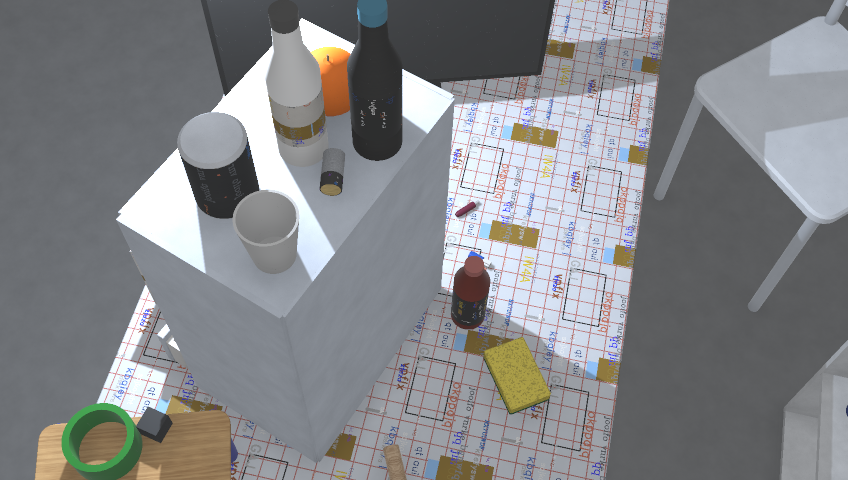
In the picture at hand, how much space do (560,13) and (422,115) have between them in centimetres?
87.4

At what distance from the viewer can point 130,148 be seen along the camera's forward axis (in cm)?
266.5

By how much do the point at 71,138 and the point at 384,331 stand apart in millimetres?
1556

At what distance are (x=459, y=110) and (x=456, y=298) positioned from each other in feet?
1.47

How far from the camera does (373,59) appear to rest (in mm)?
1031

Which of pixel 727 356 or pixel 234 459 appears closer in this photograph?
pixel 234 459

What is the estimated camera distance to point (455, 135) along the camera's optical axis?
5.989ft

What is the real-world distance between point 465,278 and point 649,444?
984 millimetres

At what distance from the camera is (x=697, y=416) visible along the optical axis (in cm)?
231.5

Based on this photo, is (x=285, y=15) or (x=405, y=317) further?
(x=405, y=317)

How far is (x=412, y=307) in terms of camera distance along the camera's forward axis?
1553mm

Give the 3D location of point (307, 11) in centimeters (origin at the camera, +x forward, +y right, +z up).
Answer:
(159.0, -18.7, 36.7)

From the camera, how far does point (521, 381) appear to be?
61.33 inches

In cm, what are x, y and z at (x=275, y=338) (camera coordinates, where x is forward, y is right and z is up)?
(113.2, -17.0, -11.3)

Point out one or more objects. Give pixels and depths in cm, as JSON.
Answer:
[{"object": "cube", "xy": [154, 424], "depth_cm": 134.2}, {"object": "bottle", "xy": [375, 86], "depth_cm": 105.2}]

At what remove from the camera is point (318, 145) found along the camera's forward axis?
114.4 centimetres

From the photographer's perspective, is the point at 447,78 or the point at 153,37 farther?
the point at 153,37

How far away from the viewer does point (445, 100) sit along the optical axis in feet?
4.00
